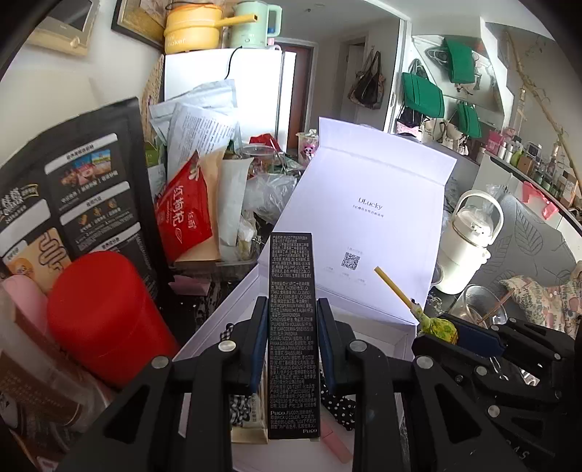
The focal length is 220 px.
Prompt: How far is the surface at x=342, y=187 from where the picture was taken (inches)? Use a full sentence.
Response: In camera coordinates, the surface at x=342, y=187 has a depth of 12.4 inches.

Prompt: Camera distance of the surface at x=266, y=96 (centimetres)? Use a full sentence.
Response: From where the picture was taken, the surface at x=266, y=96 is about 73.3 centimetres away.

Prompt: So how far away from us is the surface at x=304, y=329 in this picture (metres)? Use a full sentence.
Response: In this image, the depth of the surface at x=304, y=329 is roughly 0.107 metres.

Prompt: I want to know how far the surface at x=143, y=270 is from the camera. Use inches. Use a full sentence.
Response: Seen from the camera, the surface at x=143, y=270 lies at a depth of 8.9 inches.

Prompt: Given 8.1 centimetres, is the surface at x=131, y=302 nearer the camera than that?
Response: nope

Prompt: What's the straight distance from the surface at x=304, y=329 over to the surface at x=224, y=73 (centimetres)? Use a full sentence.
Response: Between the surface at x=304, y=329 and the surface at x=224, y=73, the distance is 87.3 centimetres.

